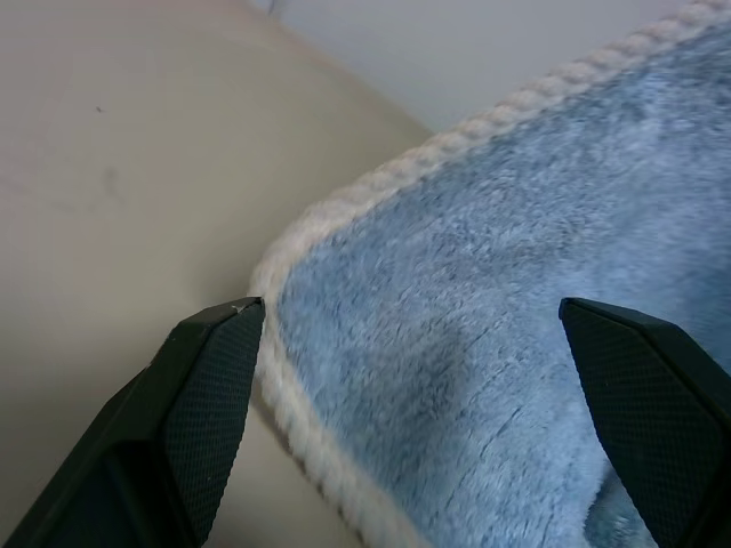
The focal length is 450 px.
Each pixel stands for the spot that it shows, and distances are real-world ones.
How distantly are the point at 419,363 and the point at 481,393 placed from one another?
20 millimetres

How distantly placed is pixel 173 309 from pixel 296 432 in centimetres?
5.0

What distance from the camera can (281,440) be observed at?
110mm

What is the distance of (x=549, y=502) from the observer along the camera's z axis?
127 millimetres

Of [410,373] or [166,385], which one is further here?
[410,373]

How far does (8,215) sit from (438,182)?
12.7cm

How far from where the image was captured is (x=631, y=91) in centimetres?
10.8

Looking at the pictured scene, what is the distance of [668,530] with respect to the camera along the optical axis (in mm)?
67

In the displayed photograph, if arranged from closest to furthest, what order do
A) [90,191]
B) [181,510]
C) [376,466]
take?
[181,510]
[376,466]
[90,191]

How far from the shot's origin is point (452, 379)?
4.83 inches

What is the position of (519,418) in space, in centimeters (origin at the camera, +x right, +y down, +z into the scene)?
(4.3, 4.0, 12.7)

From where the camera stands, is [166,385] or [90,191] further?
[90,191]

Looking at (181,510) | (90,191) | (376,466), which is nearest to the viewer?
(181,510)

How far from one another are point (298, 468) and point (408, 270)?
0.187ft

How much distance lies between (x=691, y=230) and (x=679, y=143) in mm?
25

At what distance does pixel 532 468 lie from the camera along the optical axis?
0.414ft

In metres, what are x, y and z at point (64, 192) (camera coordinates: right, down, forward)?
(-0.104, -0.029, 0.154)

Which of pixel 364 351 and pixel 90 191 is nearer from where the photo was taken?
pixel 364 351

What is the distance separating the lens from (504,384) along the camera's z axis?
0.415ft

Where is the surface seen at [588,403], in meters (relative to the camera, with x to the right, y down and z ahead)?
(0.046, 0.026, 0.092)

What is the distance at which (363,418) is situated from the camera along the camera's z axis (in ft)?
0.38

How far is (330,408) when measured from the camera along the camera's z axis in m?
0.11

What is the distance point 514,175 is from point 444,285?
3.4 cm
